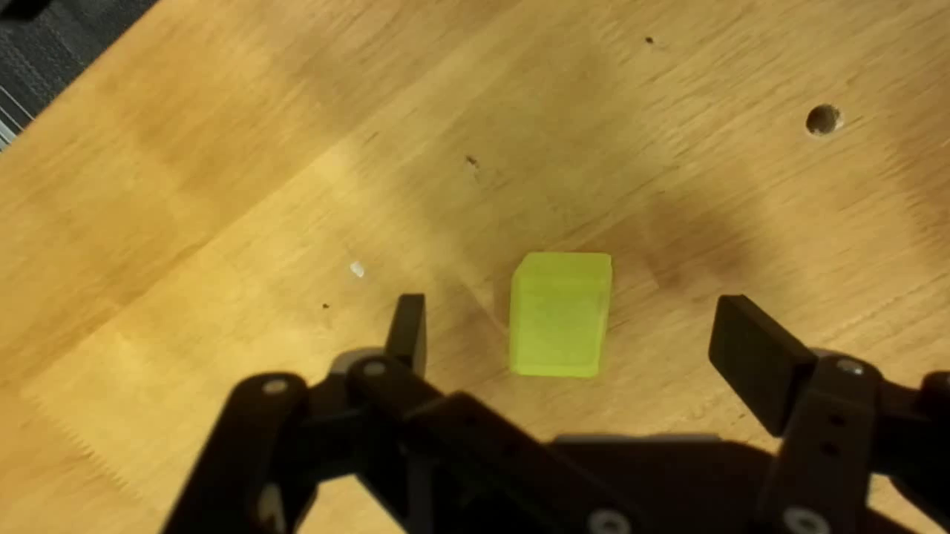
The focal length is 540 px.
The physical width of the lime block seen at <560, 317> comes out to 29 mm.
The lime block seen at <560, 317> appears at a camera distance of 163 mm.
